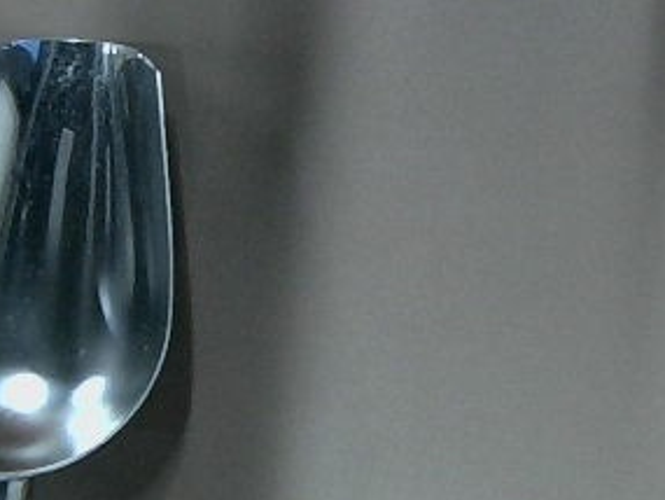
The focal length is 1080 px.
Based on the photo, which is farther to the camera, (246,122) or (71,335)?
(246,122)

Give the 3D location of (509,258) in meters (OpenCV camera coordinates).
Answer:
(0.060, 0.003, 0.360)

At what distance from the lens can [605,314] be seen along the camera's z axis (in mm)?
357

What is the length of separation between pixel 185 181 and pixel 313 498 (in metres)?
0.116

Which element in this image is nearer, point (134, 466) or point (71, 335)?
point (71, 335)

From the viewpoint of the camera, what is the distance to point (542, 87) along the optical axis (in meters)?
0.360

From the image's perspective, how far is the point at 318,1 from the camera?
0.369m

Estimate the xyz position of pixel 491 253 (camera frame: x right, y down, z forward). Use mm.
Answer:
(53, 1, 361)

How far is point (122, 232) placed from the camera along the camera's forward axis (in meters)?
0.352

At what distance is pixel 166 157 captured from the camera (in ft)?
1.181

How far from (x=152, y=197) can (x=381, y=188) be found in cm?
7.6

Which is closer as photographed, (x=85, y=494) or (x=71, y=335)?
(x=71, y=335)

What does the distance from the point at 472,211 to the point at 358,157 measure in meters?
0.043

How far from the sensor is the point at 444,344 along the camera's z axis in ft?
1.188

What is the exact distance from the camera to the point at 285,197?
1.209 ft

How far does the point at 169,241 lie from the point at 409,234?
80 mm

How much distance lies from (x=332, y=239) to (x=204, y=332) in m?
0.054

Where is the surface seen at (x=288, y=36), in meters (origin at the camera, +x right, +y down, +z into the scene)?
(-0.015, -0.073, 0.369)

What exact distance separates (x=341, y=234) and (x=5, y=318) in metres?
0.110

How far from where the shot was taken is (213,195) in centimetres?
37.1

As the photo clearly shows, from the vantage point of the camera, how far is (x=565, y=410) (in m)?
0.358
